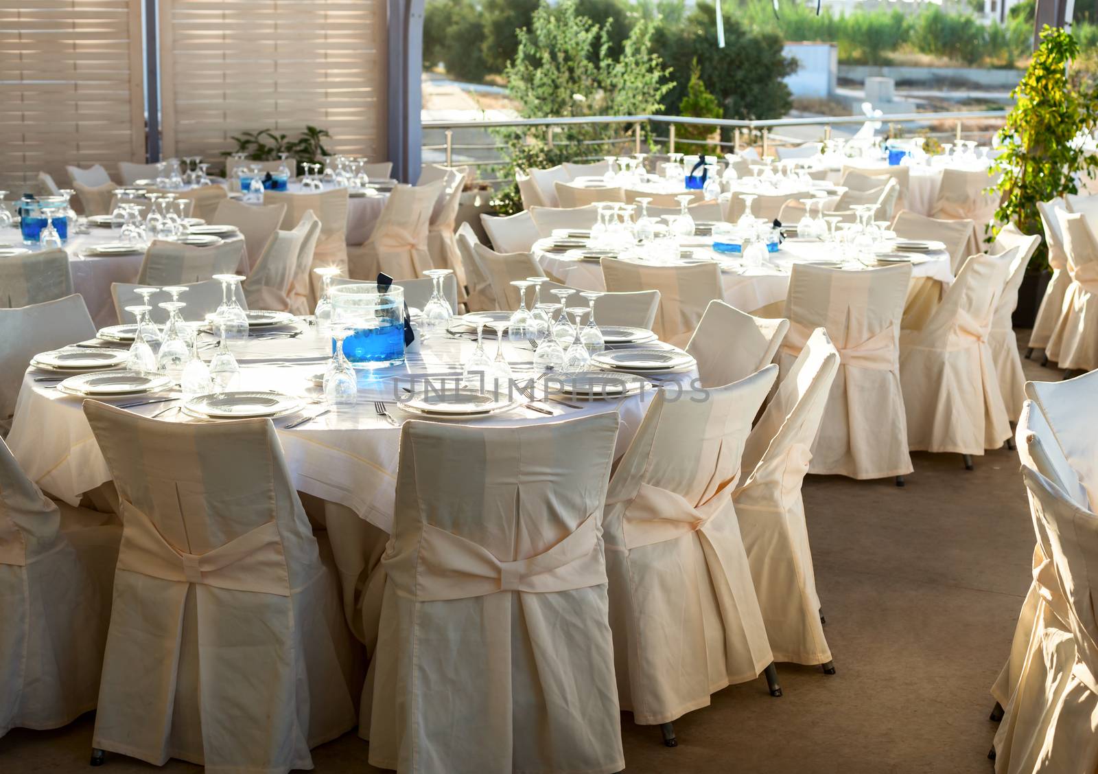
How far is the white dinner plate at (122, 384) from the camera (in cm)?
335.4
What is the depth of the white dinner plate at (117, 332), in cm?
397.5
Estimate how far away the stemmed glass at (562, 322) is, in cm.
374.6
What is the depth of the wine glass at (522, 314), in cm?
388.1
